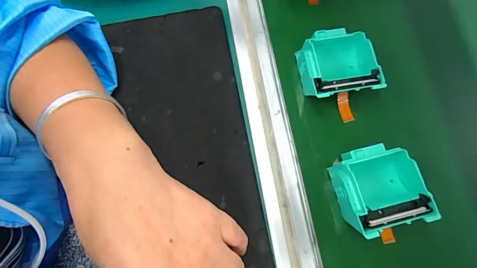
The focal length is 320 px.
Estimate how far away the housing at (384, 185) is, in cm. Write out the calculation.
Edge pixels: (336, 202), (422, 176)
Physical span ≈ 8.7 cm
Span in pixels = √((422 − 336)² + (202 − 176)²) = 90 px
Distance = focal length × physical span ÷ span in pixels = 320 × 8.7 ÷ 90 = 30.9 cm
